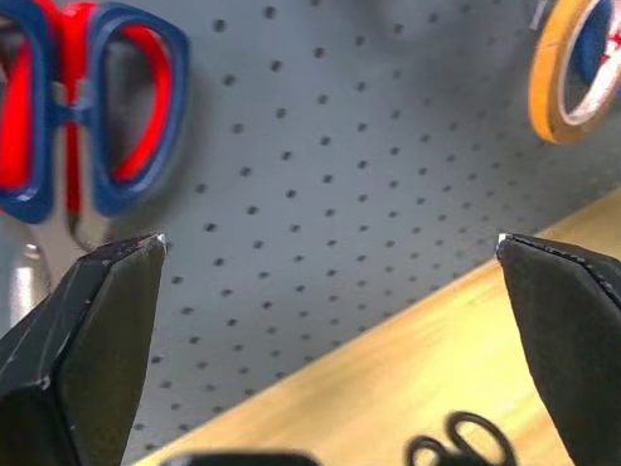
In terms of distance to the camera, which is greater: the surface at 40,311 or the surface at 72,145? surface at 72,145
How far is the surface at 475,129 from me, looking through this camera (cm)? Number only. 31.5
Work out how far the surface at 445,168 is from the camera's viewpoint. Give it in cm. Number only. 32.0
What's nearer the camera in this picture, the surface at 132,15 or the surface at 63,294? surface at 63,294
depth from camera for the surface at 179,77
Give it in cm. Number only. 17.1
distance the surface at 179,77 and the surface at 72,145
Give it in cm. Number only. 4.3
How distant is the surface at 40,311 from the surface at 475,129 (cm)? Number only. 29.3
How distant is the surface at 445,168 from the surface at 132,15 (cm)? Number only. 22.0
